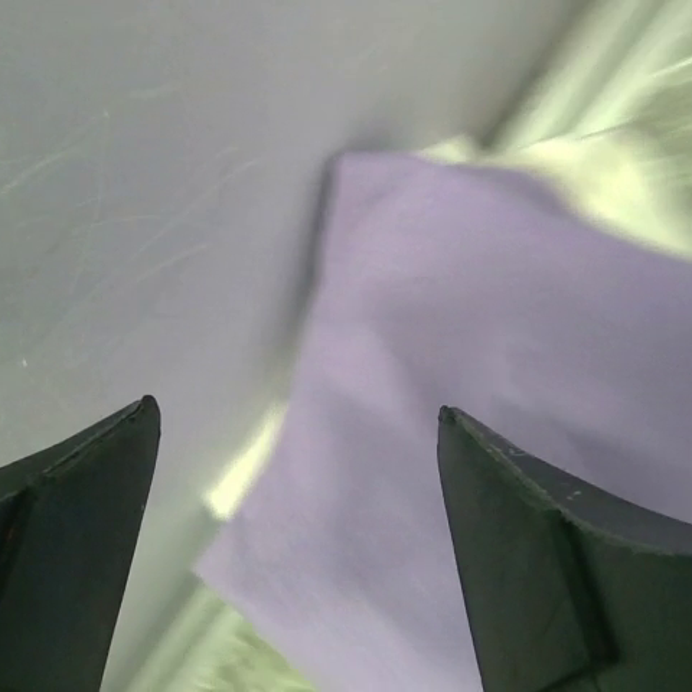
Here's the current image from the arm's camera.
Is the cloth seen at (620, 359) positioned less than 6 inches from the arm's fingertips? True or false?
True
